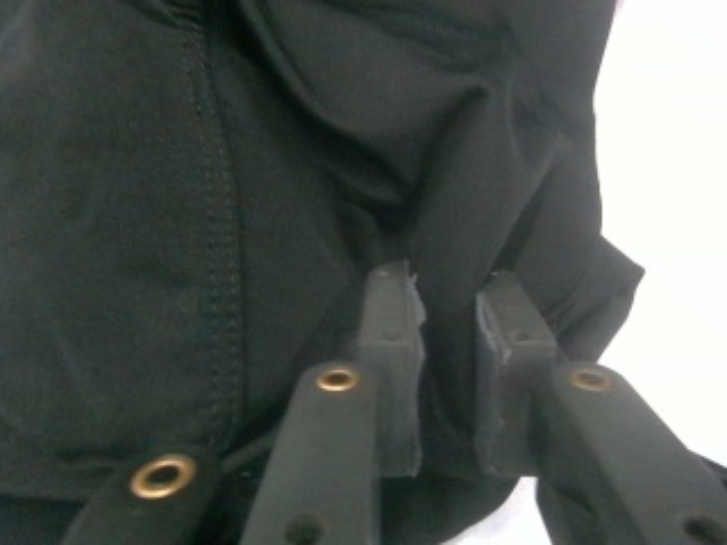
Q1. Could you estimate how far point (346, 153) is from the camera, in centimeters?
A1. 10.6

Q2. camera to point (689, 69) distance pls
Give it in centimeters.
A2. 19.6

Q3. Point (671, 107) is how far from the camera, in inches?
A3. 7.2

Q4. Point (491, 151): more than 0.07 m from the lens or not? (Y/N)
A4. Y

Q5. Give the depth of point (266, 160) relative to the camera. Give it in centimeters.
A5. 10.0

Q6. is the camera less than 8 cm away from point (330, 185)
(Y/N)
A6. N

